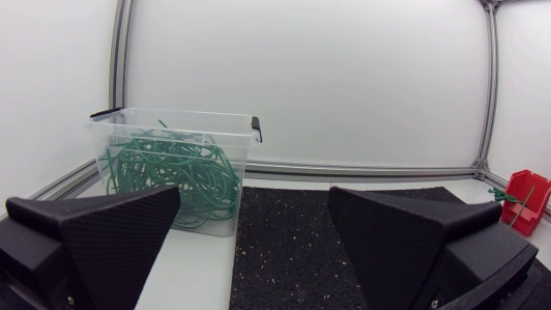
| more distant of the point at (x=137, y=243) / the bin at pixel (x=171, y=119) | bin at pixel (x=171, y=119) |
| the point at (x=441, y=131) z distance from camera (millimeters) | 686 |
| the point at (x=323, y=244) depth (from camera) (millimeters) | 351 |
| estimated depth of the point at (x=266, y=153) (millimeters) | 644 |
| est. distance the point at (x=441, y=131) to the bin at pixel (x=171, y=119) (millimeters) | 847 |
